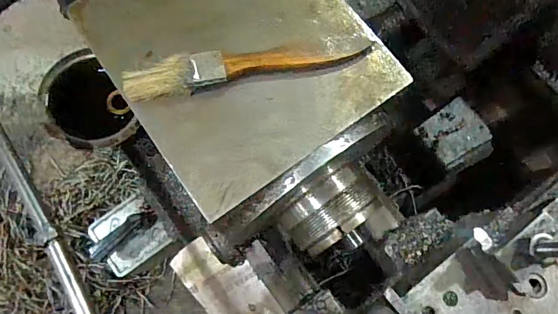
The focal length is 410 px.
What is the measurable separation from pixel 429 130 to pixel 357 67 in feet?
2.145

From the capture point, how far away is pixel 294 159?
0.784 ft

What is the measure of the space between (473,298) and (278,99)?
0.221 metres

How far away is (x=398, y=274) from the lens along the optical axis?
1.212 feet

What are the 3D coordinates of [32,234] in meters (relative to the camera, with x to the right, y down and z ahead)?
(-0.692, 0.217, 1.136)

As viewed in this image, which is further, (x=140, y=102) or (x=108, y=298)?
(x=108, y=298)

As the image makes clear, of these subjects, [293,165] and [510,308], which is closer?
[293,165]

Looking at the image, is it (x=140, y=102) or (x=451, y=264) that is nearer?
(x=140, y=102)

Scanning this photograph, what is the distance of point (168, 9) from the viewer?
10.38 inches

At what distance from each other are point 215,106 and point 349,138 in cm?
8.3

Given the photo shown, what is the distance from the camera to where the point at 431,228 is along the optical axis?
37.6cm

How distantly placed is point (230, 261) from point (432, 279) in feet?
0.604

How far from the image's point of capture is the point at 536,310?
0.312 m

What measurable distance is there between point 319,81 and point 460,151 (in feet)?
2.288

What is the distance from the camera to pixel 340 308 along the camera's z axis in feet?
1.193

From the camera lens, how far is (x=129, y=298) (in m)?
1.164

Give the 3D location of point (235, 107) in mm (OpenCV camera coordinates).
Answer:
(-26, -30, 244)

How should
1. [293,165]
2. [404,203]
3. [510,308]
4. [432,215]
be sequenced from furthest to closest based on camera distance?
[404,203] → [432,215] → [510,308] → [293,165]

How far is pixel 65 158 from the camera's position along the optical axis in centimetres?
131.4

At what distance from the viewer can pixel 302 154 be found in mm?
240

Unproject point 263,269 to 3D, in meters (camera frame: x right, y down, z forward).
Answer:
(-0.015, 0.108, 0.389)

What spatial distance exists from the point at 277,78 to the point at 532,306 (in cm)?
26.4

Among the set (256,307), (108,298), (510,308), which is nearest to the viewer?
(510,308)
